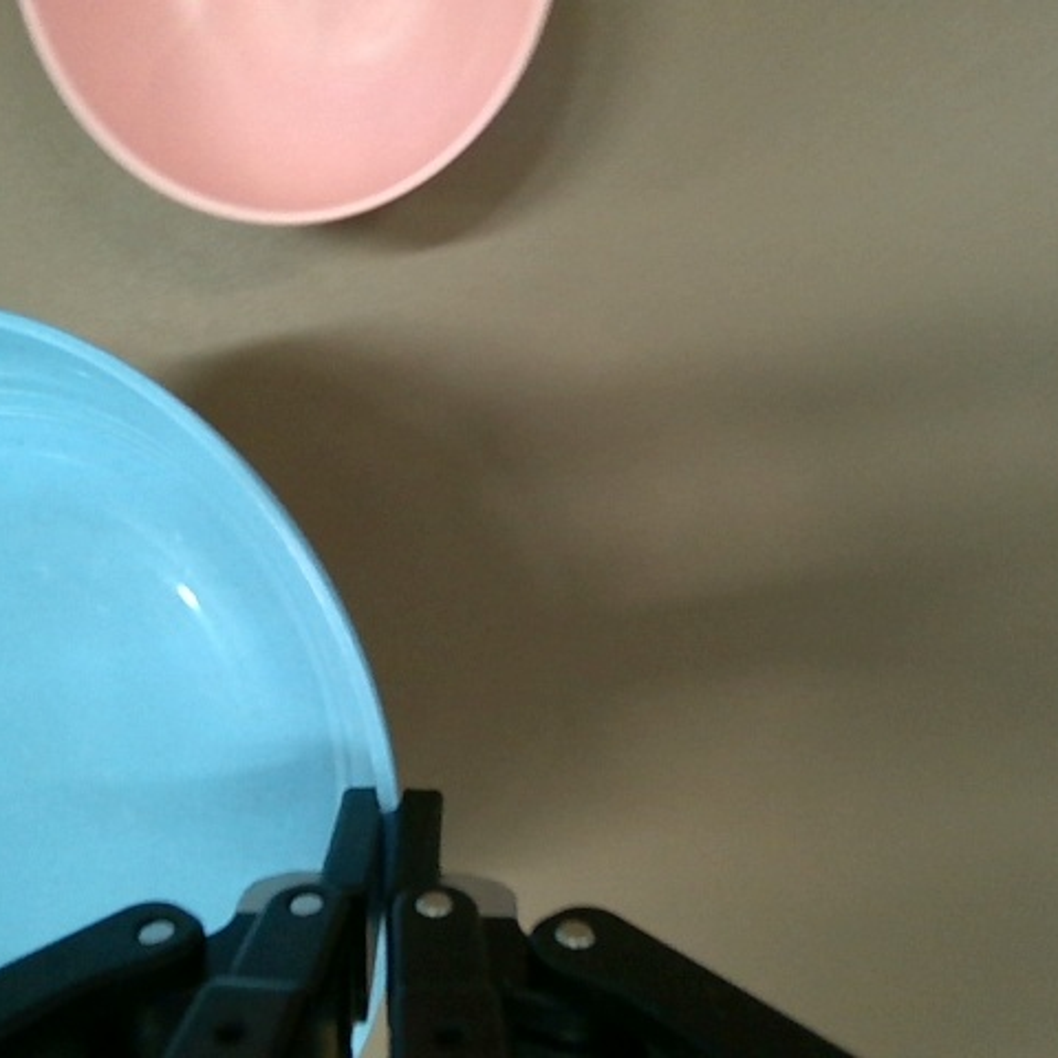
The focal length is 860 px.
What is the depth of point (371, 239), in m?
0.272
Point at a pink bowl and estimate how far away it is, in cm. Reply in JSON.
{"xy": [267, 111], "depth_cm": 25.0}
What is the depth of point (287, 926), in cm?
11.3
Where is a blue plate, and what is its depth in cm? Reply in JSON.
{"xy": [58, 688], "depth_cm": 17.4}
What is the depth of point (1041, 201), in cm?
24.9
